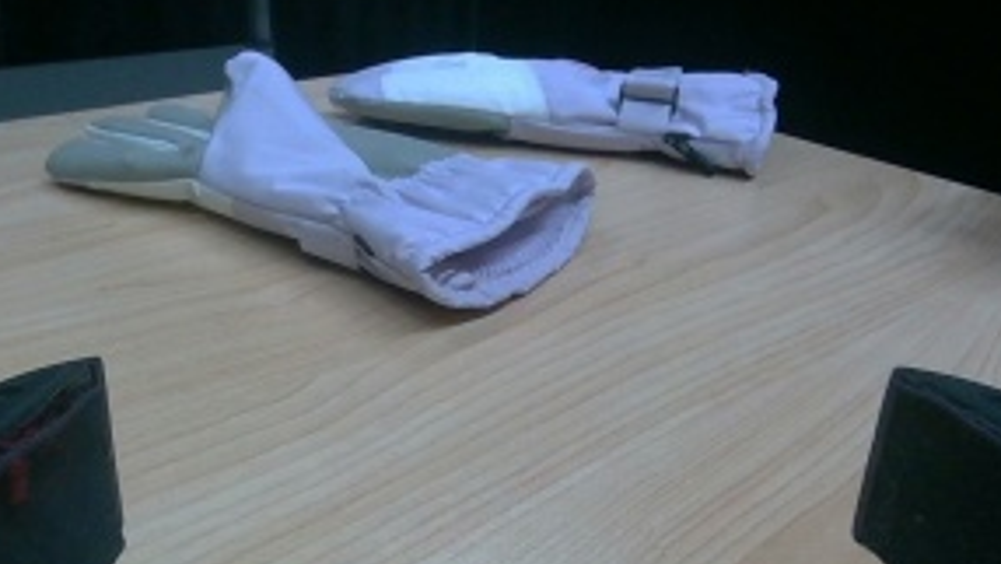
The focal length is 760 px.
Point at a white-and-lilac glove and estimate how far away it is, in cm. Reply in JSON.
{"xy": [698, 117], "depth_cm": 39.7}
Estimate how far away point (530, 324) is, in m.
0.267
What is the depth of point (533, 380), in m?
0.238
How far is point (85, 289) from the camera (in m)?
0.279
